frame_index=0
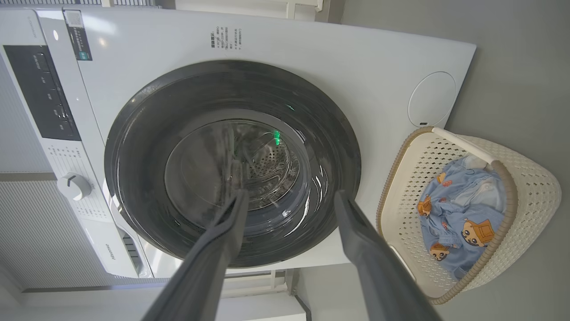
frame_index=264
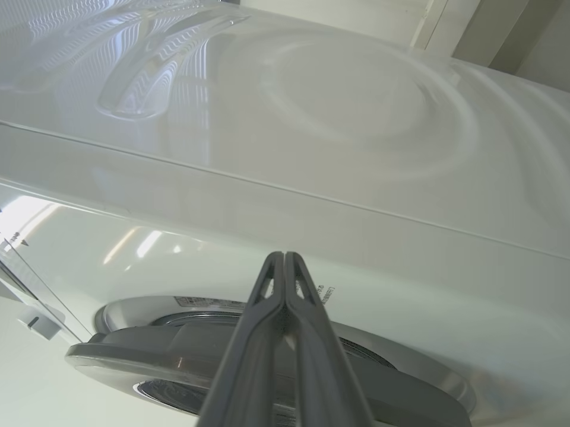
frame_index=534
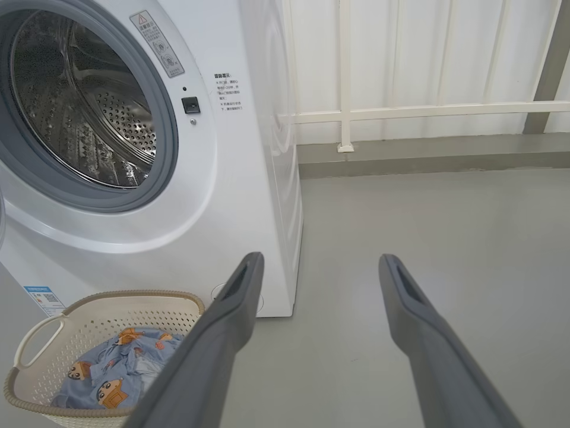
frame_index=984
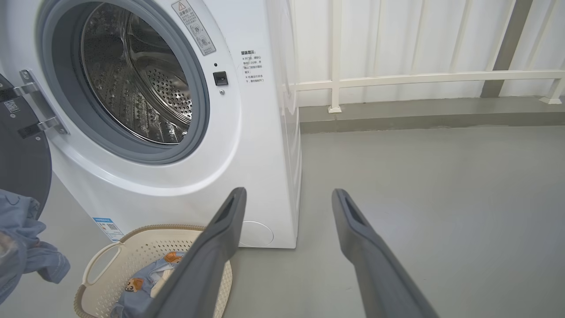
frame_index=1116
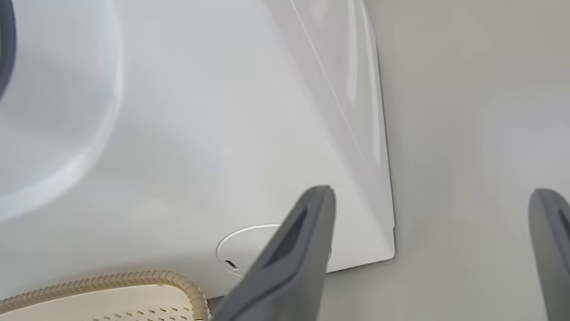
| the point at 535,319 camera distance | 41.7 centimeters |
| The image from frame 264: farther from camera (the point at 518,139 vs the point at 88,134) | the point at 518,139 |
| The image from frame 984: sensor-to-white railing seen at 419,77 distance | 105.8 centimeters |
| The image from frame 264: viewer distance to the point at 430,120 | 28.2 centimeters |
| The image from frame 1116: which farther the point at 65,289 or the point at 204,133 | the point at 65,289 |
